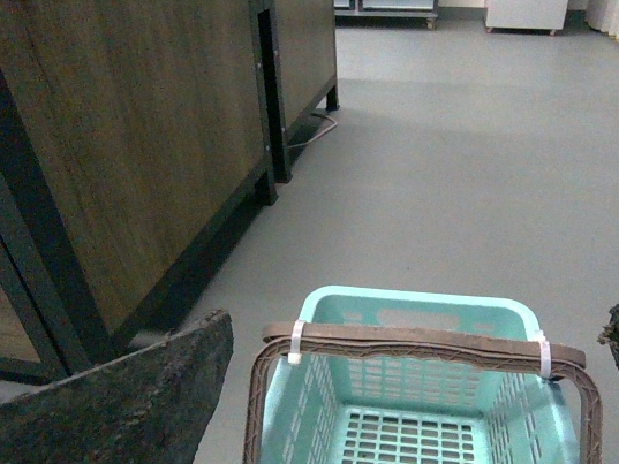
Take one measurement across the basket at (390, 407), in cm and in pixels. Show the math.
True size ≈ 26.9 cm
Edge pixels: (250, 390), (596, 390)
Size in pixels = 596 - 250 = 346 px
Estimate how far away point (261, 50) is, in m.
1.033
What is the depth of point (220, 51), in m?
0.846
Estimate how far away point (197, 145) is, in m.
0.790
